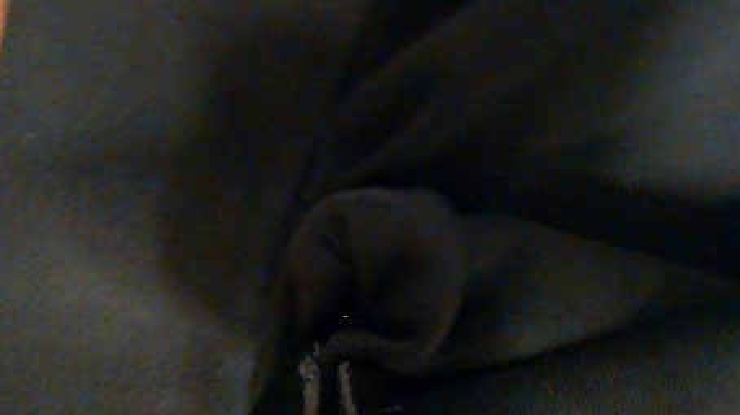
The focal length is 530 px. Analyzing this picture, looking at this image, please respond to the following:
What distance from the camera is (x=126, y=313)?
114 millimetres

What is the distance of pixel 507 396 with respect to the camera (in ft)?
0.367

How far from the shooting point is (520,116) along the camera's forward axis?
110 millimetres

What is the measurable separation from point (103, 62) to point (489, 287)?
0.299 ft

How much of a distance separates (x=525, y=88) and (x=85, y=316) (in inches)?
4.15

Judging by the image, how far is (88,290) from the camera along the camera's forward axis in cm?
11.1

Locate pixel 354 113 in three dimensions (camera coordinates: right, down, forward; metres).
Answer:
(-0.003, -0.019, 0.107)

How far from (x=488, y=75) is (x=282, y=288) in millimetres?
61

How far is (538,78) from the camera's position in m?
0.109

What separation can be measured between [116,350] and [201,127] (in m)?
0.053

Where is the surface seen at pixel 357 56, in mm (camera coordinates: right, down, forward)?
(-3, -31, 106)

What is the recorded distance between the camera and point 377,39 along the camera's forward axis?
10.6cm

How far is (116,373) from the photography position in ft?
0.381

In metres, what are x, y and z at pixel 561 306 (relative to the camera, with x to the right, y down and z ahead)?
(0.039, 0.020, 0.114)

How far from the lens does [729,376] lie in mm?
114

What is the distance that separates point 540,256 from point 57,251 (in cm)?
10.2

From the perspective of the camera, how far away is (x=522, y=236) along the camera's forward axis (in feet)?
0.375

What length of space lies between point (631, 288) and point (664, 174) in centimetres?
2.5
